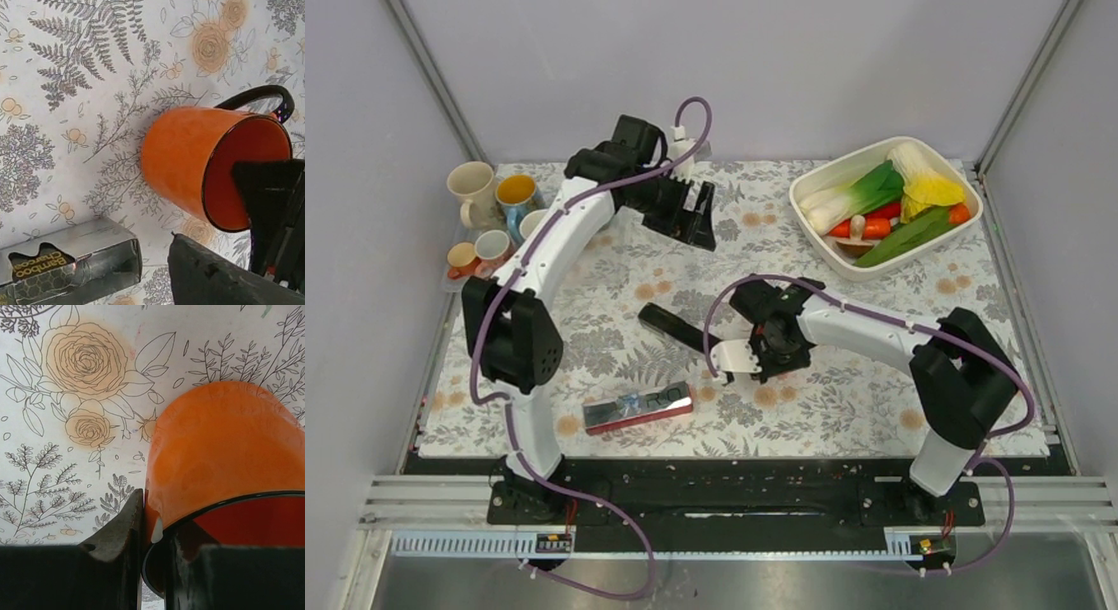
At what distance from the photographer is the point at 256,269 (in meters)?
0.318

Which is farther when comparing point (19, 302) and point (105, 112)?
point (105, 112)

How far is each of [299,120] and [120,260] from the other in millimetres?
265

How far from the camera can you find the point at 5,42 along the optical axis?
315mm

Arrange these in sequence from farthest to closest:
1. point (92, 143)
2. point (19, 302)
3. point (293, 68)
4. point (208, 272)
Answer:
point (293, 68) → point (92, 143) → point (19, 302) → point (208, 272)

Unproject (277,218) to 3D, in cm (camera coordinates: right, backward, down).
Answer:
(8.7, -33.7, 4.8)

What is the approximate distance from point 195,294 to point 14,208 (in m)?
0.242

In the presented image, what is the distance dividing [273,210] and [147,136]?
0.114 meters

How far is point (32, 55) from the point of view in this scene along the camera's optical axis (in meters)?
0.327

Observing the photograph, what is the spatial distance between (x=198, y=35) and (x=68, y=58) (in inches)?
5.05

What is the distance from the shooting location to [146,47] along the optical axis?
1.259 ft

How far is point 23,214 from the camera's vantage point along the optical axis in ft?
1.100

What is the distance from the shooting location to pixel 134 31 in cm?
37.6

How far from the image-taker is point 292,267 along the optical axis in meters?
0.292

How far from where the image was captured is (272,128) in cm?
35.6

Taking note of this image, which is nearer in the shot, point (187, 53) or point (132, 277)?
point (132, 277)

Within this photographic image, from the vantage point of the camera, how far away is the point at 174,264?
14.0 cm

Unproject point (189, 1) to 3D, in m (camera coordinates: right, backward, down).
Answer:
(0.030, -0.404, -0.131)

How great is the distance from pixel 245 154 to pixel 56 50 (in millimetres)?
173

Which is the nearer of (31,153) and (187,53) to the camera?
(31,153)

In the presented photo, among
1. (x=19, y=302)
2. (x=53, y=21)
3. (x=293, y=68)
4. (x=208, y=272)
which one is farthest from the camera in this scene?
(x=293, y=68)

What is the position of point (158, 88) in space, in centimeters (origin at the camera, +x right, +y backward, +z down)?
(0.3, -39.5, -5.5)

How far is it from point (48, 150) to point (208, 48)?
178 mm
